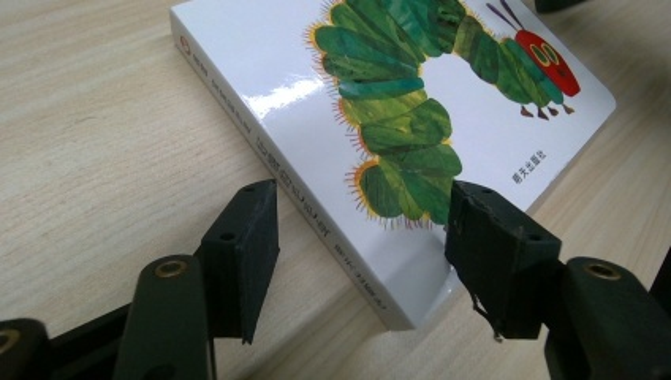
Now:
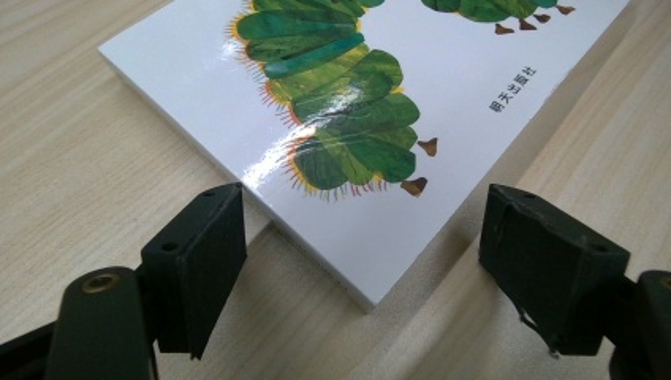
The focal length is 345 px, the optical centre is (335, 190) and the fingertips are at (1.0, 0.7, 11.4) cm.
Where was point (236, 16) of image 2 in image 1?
[315, 23]
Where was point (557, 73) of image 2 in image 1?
[560, 162]
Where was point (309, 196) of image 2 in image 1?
[370, 220]
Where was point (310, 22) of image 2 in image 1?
[380, 54]
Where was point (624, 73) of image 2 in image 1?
[599, 174]
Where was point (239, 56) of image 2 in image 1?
[315, 65]
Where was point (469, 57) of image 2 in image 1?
[499, 129]
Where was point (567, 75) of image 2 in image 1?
[565, 165]
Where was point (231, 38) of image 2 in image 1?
[309, 44]
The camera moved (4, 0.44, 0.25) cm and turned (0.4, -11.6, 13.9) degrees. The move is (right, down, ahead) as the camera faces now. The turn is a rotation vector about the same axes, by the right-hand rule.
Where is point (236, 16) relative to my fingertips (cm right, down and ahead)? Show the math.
In image 1: (315, 23)
Lens distortion: small
Without the rotation = (315, 23) rotated by (-0.4, 11.6, -13.9) degrees = (345, 28)
Disparity in x = 345 - 236 = 109 px
Pixels from centre = 345 - 335 = 10 px
Depth = (focal length * move right - pixels from centre * move ahead) / disparity = (345 * 4 - 10 * 0.25) / 109 = (1380 - 2.5) / 109 = 1377.5 / 109 = 12.6 cm
Right of the camera = (x - centre x) * depth / focal length = (236 - 335) * 12.6 / 345 = -3.6 cm
Down from the camera = (y - centre y) * depth / focal length = (16 - 190) * 12.6 / 345 = -6.4 cm
Offset = (right, down, depth) - fingertips = (-3.6, -6.4, 12.6) - (1.0, 0.7, 11.4) = (-4.6, -7.1, 1.2) cm
Between the fingers? no
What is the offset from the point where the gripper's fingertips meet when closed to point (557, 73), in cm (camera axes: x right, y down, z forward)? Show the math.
In image 1: (560, 162)
Lens distortion: small
Without the rotation = (560, 162) rotated by (-0.4, 11.6, -13.9) degrees = (659, 88)
Disparity in x = 659 - 557 = 102 px
Pixels from centre = 659 - 335 = 324 px
Depth = (focal length * move right - pixels from centre * move ahead) / disparity = (345 * 4 - 324 * 0.25) / 102 = (1380 - 81) / 102 = 1299 / 102 = 12.7 cm
Right of the camera = (x - centre x) * depth / focal length = (557 - 335) * 12.7 / 345 = 8.2 cm
Down from the camera = (y - centre y) * depth / focal length = (73 - 190) * 12.7 / 345 = -4.3 cm
Offset = (right, down, depth) - fingertips = (8.2, -4.3, 12.7) - (1.0, 0.7, 11.4) = (7.2, -5.0, 1.3) cm
Between the fingers? no
